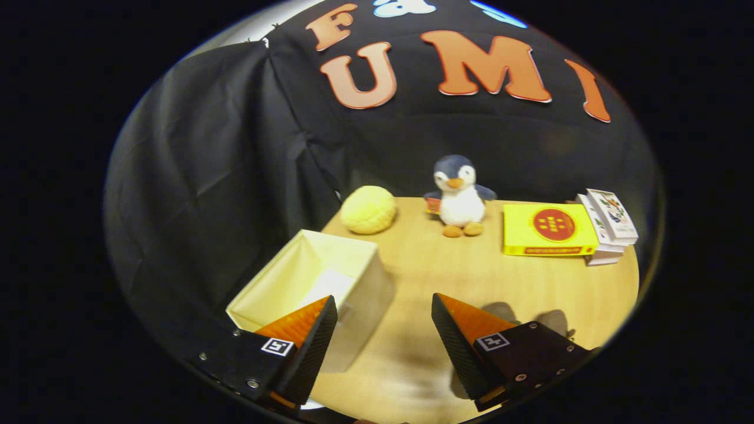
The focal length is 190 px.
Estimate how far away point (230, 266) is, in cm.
60.8
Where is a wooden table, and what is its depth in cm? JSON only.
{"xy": [447, 277], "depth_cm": 38.9}
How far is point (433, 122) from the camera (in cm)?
54.5
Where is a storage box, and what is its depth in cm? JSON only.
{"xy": [359, 282], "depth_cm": 25.7}
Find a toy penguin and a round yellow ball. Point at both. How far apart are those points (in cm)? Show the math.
Toy penguin: pixel (459, 194), depth ≈ 43.7 cm
Round yellow ball: pixel (368, 209), depth ≈ 50.6 cm
Offset across the image ≈ 22.6 cm
Depth offset = 50.6 − 43.7 = 6.9 cm
Total distance = √(offset across the image² + depth offset²) = √(22.6² + 6.9²) = 23.6 cm
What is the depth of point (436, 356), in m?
0.245
